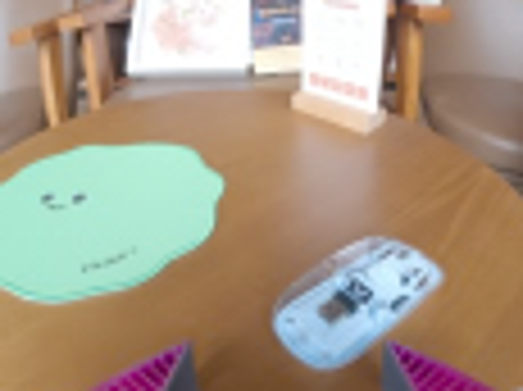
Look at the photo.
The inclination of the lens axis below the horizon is 36 degrees.
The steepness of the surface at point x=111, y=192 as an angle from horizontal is 1 degree.
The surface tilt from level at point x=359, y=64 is 89 degrees.
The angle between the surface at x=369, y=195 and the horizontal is 0 degrees.
